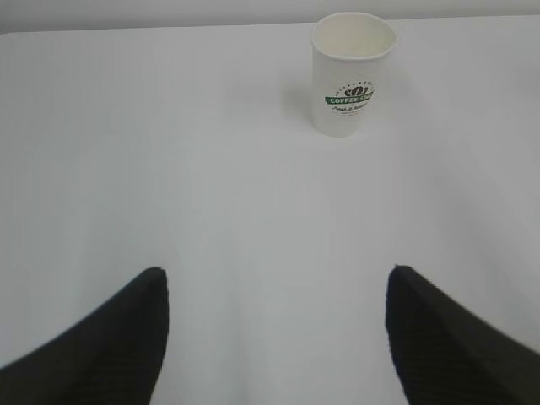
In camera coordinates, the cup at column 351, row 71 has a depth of 41 centimeters.
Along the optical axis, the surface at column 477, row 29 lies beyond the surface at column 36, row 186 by 22 centimeters.
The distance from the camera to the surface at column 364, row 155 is 48 centimeters.
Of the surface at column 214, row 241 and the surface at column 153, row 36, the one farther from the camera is the surface at column 153, row 36.
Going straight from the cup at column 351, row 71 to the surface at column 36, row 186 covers 34 centimeters.
